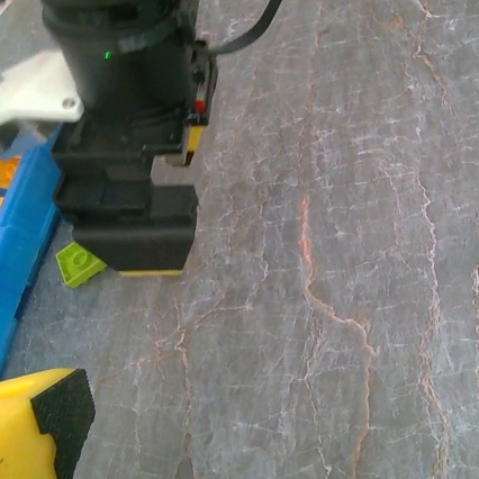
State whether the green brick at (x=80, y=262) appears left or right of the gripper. Left
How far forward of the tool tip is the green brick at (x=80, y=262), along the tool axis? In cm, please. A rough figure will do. 22cm
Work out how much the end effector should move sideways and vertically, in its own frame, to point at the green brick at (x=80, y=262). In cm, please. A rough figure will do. 17cm left, 10cm down
